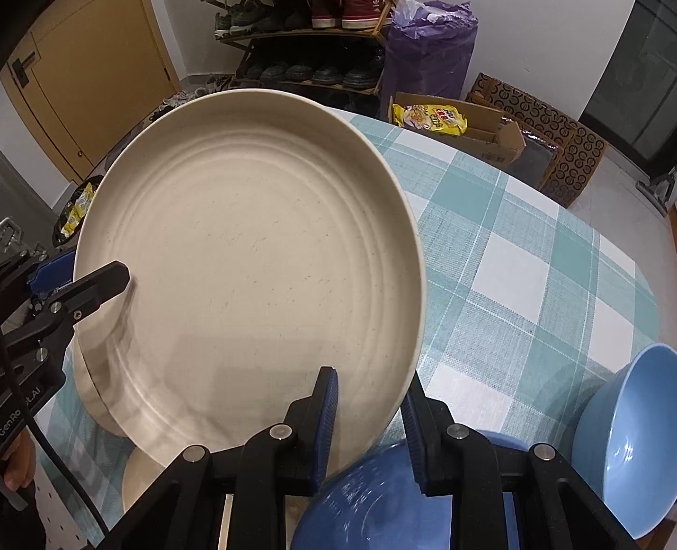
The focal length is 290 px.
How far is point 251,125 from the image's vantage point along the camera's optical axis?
128mm

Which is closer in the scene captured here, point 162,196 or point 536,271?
point 162,196

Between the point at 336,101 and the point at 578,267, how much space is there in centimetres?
98.6

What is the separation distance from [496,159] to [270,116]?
0.66 m

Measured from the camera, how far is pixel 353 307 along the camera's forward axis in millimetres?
125

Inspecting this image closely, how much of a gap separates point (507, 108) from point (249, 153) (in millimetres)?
941

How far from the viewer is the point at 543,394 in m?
0.20

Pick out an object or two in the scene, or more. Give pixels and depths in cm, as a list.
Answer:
- blue bowl (372, 518): 15.4 cm
- table (519, 262): 25.5 cm

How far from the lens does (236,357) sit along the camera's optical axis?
13.5cm

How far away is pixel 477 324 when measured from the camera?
231 mm

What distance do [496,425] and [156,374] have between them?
25.3 cm

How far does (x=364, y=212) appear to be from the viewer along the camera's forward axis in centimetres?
12.2

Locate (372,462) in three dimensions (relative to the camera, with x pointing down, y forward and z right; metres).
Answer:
(0.092, 0.121, 0.015)

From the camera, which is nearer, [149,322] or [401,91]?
[149,322]

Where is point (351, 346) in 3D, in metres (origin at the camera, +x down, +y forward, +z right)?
(0.031, 0.122, 0.005)

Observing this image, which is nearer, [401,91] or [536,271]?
[536,271]

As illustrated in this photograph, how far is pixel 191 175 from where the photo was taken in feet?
0.46

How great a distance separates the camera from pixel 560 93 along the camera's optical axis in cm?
58.1
